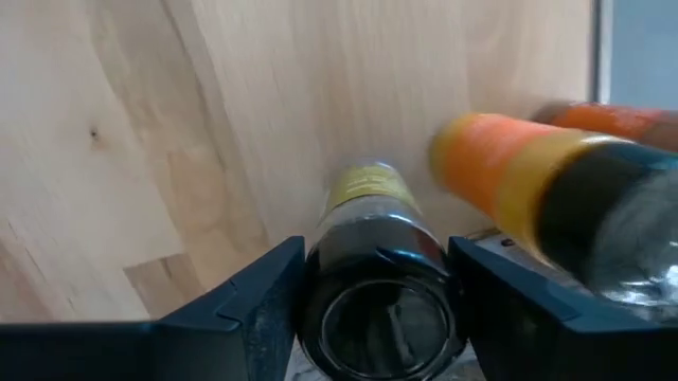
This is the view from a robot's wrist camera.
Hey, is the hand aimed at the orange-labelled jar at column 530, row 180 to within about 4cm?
No.
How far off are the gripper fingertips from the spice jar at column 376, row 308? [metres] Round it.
0.03
